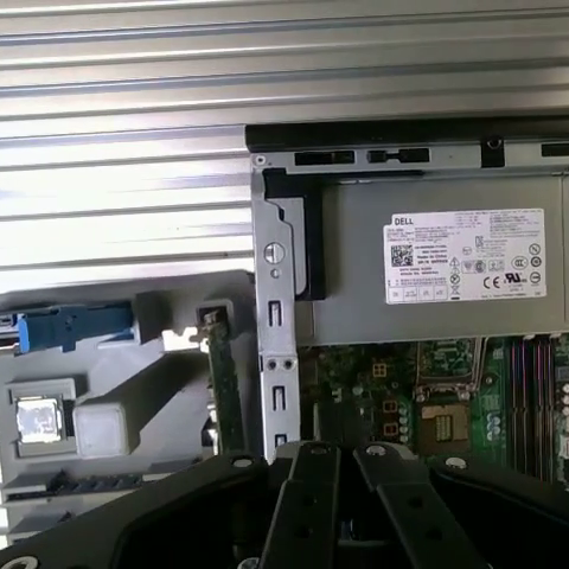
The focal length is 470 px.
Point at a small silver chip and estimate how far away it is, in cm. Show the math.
Position in the image: (38, 414)
Edges: (39, 397), (39, 442)
Size in the image = 442 - 397 = 45 px
Physical size: about 3.6 cm
Distance = focal length * physical size / size in the image = 470 * 3.6 / 45 = 37.6 cm
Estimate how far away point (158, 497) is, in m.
0.096
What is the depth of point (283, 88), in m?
0.370
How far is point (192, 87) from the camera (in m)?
0.369
